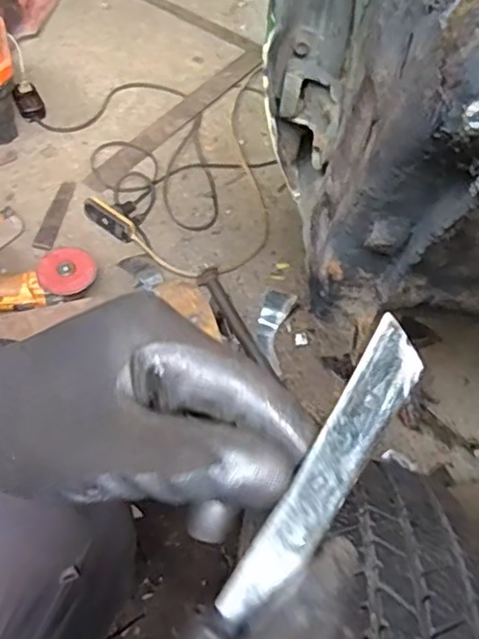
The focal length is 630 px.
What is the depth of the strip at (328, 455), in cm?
22.5
